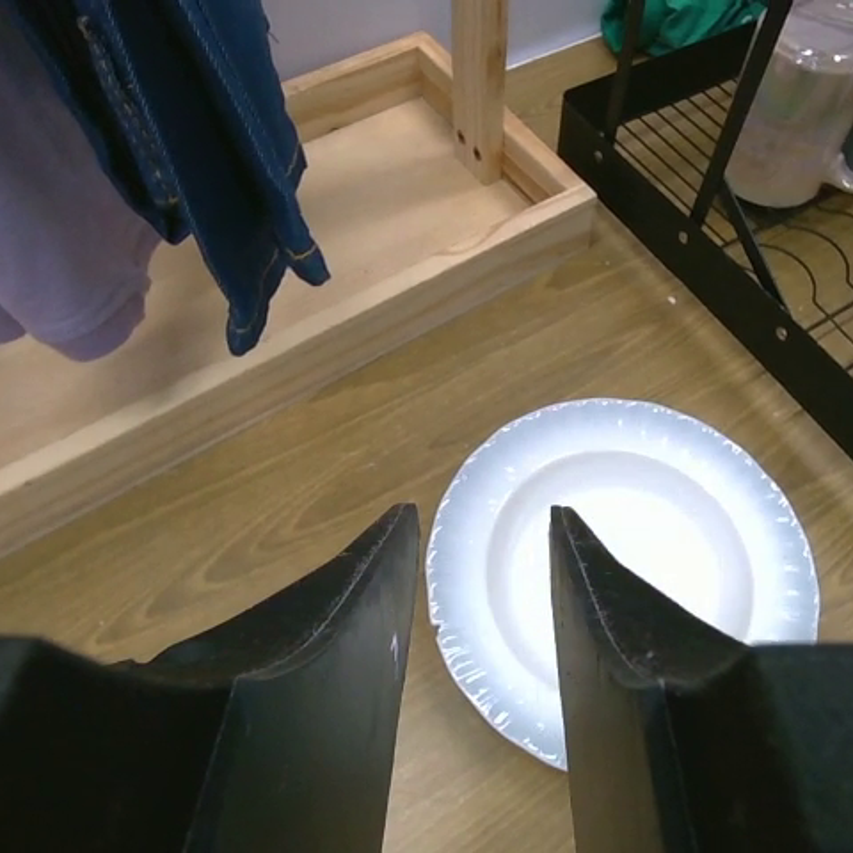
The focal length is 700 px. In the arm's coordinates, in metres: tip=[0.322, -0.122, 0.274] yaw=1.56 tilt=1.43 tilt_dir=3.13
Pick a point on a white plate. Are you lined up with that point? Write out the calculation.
White plate: at (683, 507)
Where the gripper would land if lowered straight down: (487, 709)
Error right in the image ≈ 0.109 m
Error up in the image ≈ 0.111 m
Image right, in the arm's axes = (cos(yaw), sin(yaw)) = (cos(1.56), sin(1.56)) = (0.011, 1.000)
Image up, in the arm's axes = (-sin(yaw), cos(yaw)) = (-1.000, 0.011)
Move = error right × image right + error up × image up = 0.109 × (0.011, 1.000) + 0.111 × (-1.000, 0.011) = (-0.110, 0.110) m
Target = tip + move = (0.322, -0.122) + (-0.110, 0.110) = (0.212, -0.012) m
Distance to move = √((-0.110)² + 0.110²) = 0.156 m
Lined up (within 0.02 m)? 0.156 ≥ 0.02, so no
